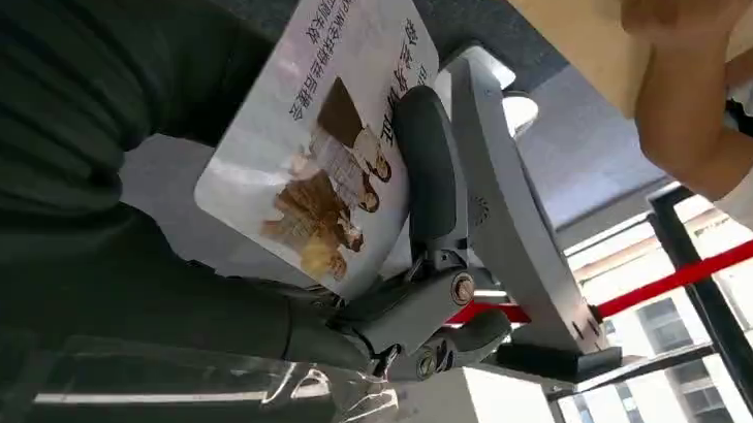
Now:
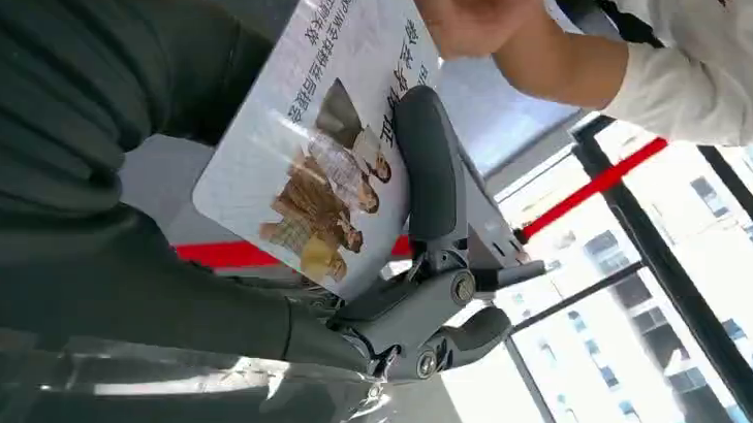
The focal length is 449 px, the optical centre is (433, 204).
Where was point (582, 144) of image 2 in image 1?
[658, 214]
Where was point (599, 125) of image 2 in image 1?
[679, 195]
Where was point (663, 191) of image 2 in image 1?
[746, 276]
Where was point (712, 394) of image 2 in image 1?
out of view
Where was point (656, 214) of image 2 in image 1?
[735, 299]
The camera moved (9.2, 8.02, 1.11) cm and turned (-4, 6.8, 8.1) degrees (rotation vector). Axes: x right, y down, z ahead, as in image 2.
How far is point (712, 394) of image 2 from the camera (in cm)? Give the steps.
Same point in image 1: out of view, so can't triangulate
Depth ~ 275.2 cm
